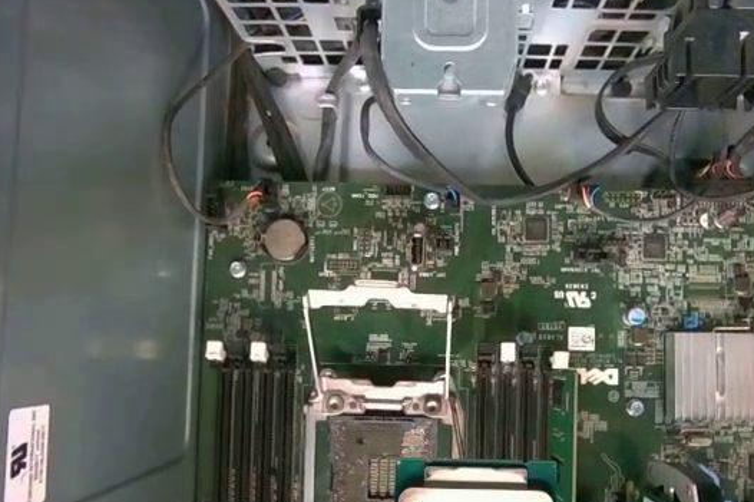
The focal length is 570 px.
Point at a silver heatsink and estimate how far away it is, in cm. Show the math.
Location: (718, 377)
Edge pixels: (715, 330), (717, 424)
Size in pixels = √((717 − 715)² + (424 − 330)²) = 94 px
True size ≈ 4.3 cm
Distance from the camera = focal length × true size ÷ size in pixels = 570 × 4.3 ÷ 94 = 26.1 cm
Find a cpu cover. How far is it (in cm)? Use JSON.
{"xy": [376, 299], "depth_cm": 27.7}
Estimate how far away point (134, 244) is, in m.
0.221
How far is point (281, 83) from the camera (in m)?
0.300
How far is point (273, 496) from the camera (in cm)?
27.3
